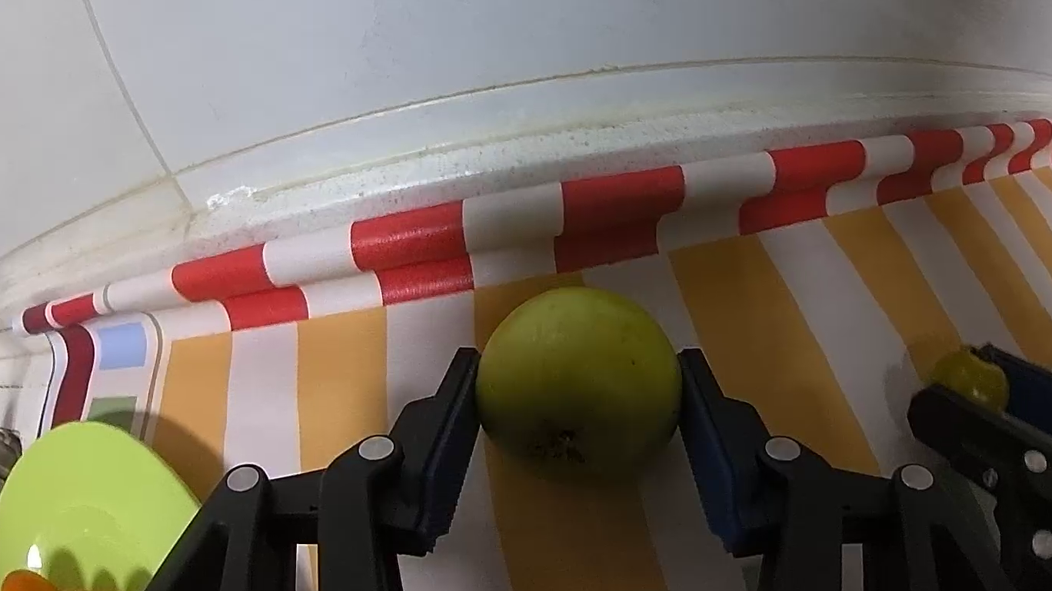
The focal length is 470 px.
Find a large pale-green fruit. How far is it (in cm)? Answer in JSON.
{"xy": [577, 377], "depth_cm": 9.2}
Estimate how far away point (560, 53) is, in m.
0.13
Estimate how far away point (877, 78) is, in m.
0.16
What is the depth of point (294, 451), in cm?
11.9
